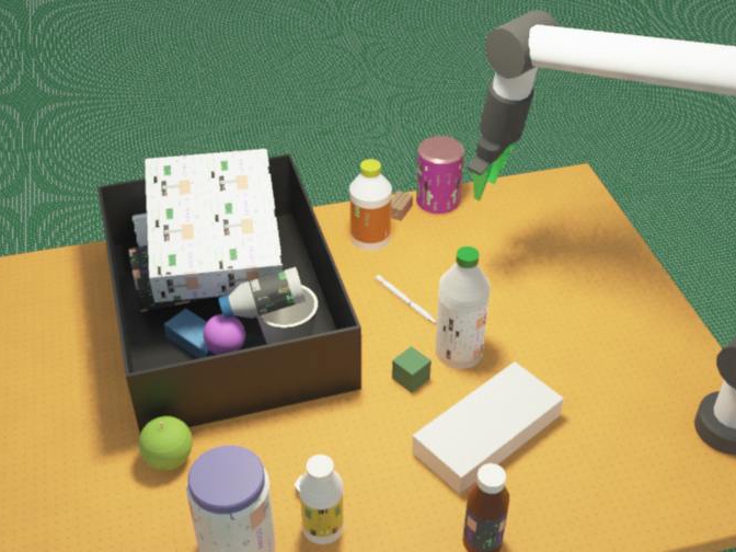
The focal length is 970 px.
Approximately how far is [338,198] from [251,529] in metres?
1.777

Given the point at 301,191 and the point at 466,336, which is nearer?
the point at 466,336

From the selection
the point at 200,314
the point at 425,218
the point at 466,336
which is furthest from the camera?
the point at 425,218

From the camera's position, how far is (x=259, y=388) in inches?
49.81

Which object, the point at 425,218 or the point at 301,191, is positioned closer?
the point at 301,191

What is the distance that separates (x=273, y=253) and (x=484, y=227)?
416mm

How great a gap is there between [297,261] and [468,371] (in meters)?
0.337

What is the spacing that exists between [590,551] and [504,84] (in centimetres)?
58.2

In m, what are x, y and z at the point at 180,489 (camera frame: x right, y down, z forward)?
(-0.233, 0.265, 1.205)

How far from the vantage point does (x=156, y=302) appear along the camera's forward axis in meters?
1.398

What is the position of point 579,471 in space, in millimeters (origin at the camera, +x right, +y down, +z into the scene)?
(266, 246, 1227)

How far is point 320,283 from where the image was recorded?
4.806 feet

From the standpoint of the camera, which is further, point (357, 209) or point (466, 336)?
point (357, 209)

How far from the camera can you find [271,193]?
54.49 inches

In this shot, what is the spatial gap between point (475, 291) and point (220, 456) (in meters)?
0.405

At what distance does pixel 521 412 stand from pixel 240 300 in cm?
39.5

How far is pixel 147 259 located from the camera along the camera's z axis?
1.380m

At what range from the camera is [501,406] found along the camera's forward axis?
1258 millimetres

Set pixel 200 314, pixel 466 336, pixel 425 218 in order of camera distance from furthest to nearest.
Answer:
pixel 425 218
pixel 200 314
pixel 466 336

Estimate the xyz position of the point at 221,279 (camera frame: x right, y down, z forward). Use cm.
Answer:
(-19.8, 0.5, 131.6)

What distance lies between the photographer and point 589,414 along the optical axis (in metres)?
1.295

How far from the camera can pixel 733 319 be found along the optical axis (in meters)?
2.404

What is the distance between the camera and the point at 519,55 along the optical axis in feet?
3.875
